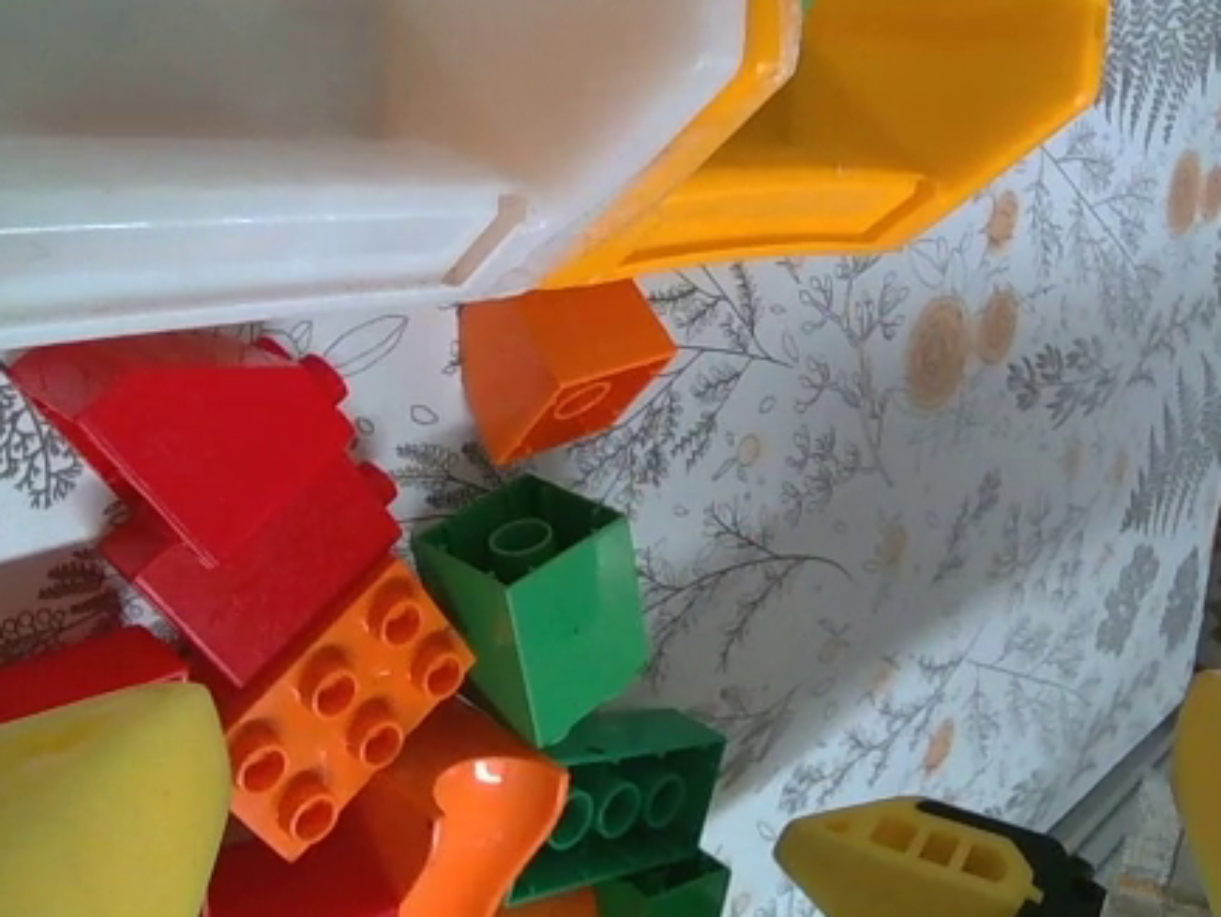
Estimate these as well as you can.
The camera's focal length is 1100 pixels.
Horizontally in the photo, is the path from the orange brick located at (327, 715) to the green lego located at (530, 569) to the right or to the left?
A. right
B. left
A

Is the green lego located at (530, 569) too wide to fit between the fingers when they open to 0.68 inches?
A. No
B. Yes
B

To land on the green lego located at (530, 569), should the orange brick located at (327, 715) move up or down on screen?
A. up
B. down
A

